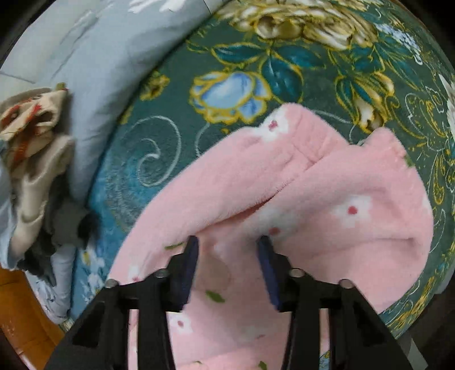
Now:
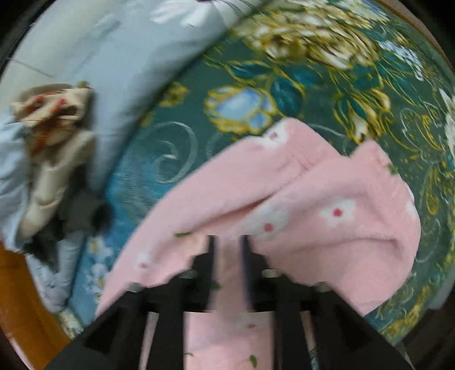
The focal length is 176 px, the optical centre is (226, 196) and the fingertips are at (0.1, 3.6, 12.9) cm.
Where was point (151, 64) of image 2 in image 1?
[128, 55]
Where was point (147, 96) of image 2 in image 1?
[125, 91]
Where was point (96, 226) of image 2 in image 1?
[84, 237]
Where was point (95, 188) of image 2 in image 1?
[78, 197]
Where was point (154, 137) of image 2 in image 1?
[135, 135]
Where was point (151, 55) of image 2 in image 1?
[128, 45]
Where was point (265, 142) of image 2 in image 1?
[264, 133]
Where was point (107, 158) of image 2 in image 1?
[87, 164]
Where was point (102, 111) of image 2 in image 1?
[79, 113]
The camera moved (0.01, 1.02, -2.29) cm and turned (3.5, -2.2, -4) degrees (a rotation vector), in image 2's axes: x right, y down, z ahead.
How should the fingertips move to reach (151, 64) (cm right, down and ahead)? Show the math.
Same point in image 1: (128, 55)
Lens distortion: too large to triangulate
Estimated depth ≈ 16.9 cm
Right of the camera ≈ -10.1 cm
Down from the camera ≈ -17.7 cm
Offset = (right, down, depth) - fingertips = (-10.1, -17.7, 16.9) - (0.1, 3.6, 12.9) = (-10.2, -21.3, 4.0) cm
Would the fingertips close on that exact spot? no
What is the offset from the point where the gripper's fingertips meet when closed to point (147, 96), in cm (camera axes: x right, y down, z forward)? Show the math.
Same point in image 1: (125, 91)
Lens distortion: too large to triangulate
Estimated depth ≈ 19.0 cm
Right of the camera ≈ -10.6 cm
Down from the camera ≈ -13.3 cm
Offset = (right, down, depth) - fingertips = (-10.6, -13.3, 19.0) - (0.1, 3.6, 12.9) = (-10.7, -16.9, 6.1) cm
Would the fingertips close on that exact spot? no
